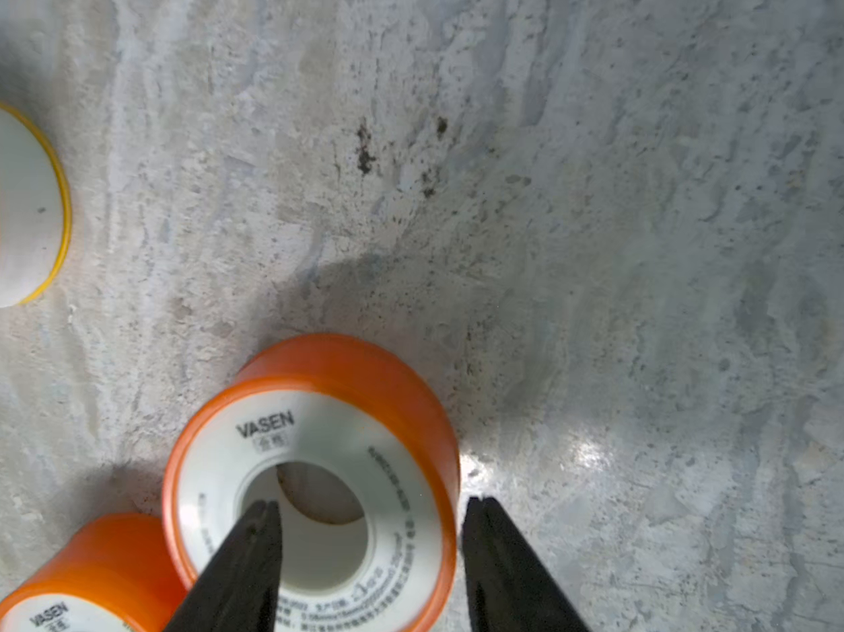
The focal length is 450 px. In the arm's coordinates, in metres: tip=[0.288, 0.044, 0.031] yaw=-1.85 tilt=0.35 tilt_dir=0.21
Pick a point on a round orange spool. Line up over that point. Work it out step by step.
Round orange spool: at (328, 403)
Going straight down, the gripper lands at: (365, 521)
Gap right in the image ≈ -0.008 m
Gap up in the image ≈ 0.025 m
Image right, in the arm's axes = (cos(yaw), sin(yaw)) = (cos(-1.85), sin(-1.85)) = (-0.276, -0.961)
Image up, in the arm's axes = (-sin(yaw), cos(yaw)) = (0.961, -0.276)
Move = gap right × image right + gap up × image up = -0.008 × (-0.276, -0.961) + 0.025 × (0.961, -0.276) = (0.026, 0.001) m
Goal = tip + move = (0.288, 0.044) + (0.026, 0.001) = (0.314, 0.045) m
Distance to move = √(0.026² + 0.001²) = 0.026 m
Lined up to begin with (within 0.02 m)? 0.026 ≥ 0.02, so no
